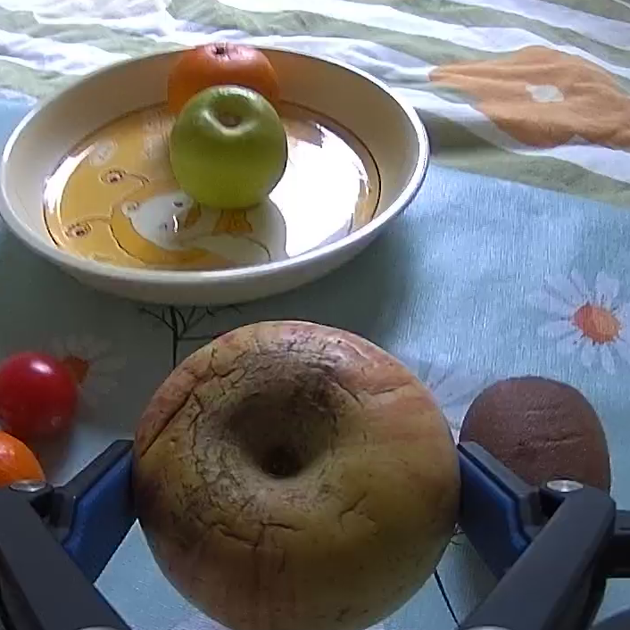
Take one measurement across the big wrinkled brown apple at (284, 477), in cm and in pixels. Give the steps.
True size ≈ 5.9 cm
Endpoints: (134, 477), (458, 477)
Size in pixels = 458 - 134 = 324 px
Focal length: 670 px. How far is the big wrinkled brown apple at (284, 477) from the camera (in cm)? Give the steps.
Distance = focal length · true size / size in pixels = 670 · 5.9 / 324 = 12.2 cm
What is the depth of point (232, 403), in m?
0.12
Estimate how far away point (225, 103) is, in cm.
27.5
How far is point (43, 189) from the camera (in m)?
0.30
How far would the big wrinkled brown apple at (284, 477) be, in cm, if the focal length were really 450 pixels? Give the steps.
Distance = focal length · true size / size in pixels = 450 · 5.9 / 324 = 8.2 cm
